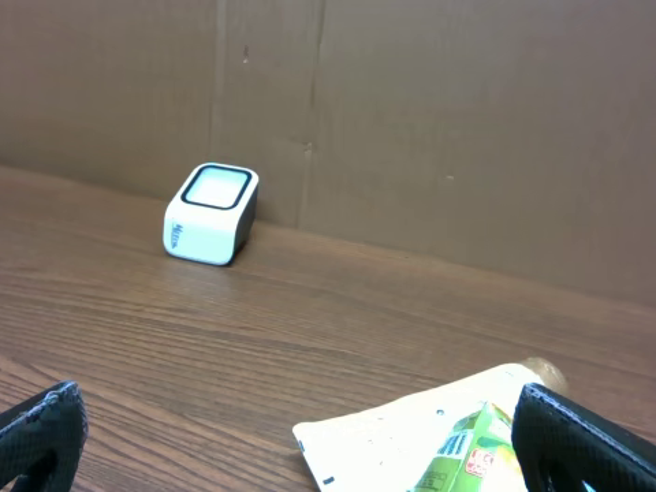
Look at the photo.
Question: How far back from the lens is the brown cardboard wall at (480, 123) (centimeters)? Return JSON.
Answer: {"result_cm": 54.9}

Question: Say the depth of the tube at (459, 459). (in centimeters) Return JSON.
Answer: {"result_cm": 24.6}

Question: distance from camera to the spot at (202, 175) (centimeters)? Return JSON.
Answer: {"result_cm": 56.0}

